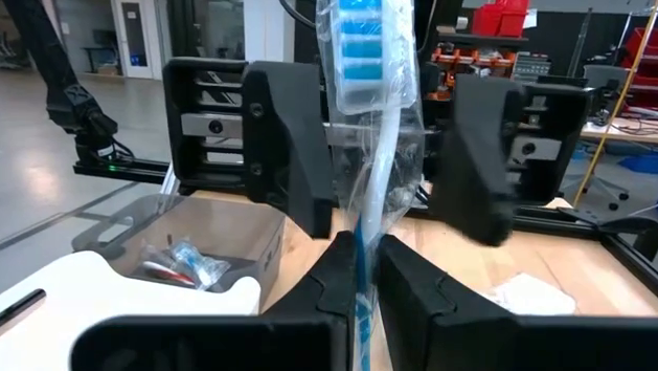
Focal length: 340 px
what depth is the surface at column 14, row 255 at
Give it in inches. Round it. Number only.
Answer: 69
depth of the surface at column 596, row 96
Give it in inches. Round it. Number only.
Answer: 85
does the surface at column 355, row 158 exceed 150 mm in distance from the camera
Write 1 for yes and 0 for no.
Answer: 0
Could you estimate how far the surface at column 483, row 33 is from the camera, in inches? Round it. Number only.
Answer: 76
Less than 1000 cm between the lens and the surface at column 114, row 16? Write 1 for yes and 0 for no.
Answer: 1
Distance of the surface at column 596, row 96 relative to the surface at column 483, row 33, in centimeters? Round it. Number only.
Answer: 93
